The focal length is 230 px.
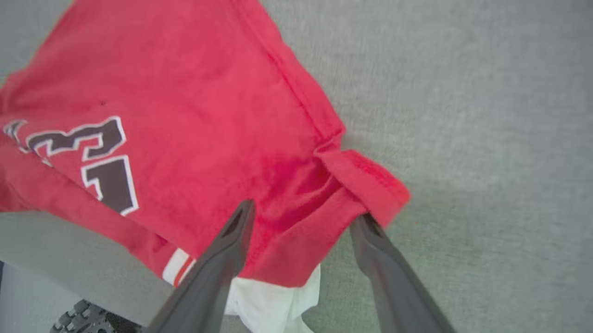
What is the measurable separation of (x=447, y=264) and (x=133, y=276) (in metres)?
0.24

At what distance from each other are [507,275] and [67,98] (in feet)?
1.17

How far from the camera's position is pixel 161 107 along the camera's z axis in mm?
176

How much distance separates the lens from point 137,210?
171mm

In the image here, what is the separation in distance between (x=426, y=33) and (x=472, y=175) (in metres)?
0.09

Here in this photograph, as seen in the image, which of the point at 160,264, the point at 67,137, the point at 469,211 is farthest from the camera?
the point at 67,137

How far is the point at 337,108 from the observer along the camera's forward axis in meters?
0.15

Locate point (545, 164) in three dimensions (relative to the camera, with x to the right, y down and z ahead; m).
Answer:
(0.141, -0.001, 0.124)

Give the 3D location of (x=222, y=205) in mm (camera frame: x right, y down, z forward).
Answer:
(-50, 27, 158)

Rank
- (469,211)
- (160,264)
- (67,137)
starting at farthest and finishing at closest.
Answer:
(67,137) → (160,264) → (469,211)

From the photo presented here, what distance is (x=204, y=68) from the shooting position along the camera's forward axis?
17.1 cm

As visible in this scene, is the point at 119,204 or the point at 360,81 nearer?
the point at 360,81

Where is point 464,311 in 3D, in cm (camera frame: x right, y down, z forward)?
(10.0, 8.6, 13.2)

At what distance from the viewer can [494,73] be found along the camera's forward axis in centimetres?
13.3

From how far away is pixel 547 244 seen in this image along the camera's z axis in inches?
4.80

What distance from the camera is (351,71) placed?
0.15 m

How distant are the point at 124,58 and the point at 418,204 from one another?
0.25 metres

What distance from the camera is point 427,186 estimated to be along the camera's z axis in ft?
0.45

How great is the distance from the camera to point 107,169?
0.18 m

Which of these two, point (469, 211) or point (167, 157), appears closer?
point (469, 211)

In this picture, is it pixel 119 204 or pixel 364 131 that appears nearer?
pixel 364 131

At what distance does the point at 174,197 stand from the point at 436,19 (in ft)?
0.70

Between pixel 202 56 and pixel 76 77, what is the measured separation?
129 millimetres
